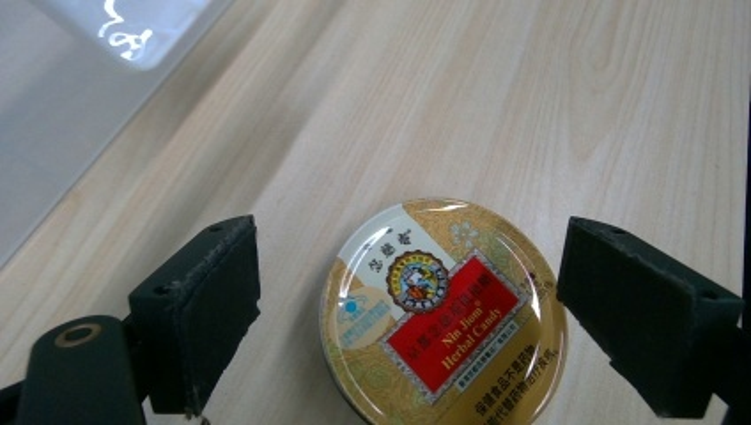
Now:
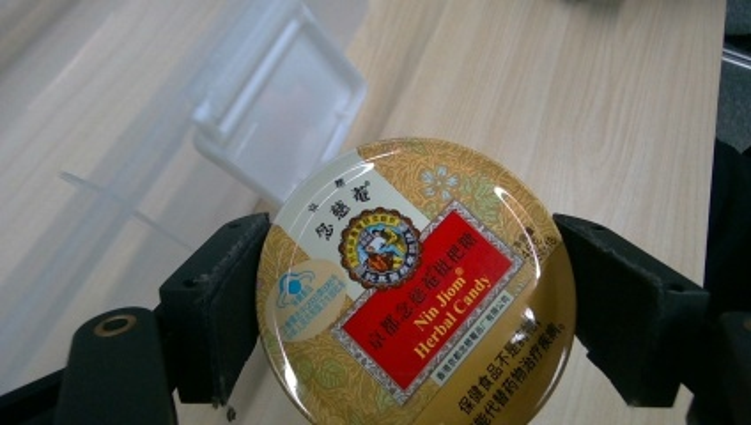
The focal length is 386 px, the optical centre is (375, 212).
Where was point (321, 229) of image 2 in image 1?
moved
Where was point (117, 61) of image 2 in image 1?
out of view
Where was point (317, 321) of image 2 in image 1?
moved
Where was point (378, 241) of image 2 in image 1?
moved
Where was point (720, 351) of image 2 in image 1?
on the gripper
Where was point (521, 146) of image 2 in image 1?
[502, 60]
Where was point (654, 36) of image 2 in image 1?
out of view
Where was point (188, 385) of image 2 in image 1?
on the gripper
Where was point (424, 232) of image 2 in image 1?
moved
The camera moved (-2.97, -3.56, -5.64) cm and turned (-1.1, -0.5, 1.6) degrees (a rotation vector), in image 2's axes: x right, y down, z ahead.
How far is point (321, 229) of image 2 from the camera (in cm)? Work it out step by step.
Match in image 1: it moved, so can't triangulate
Depth by eye ≈ 8.1 cm
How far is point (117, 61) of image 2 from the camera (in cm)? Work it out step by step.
Match in image 1: out of view, so can't triangulate
Depth by eye ≈ 23.5 cm
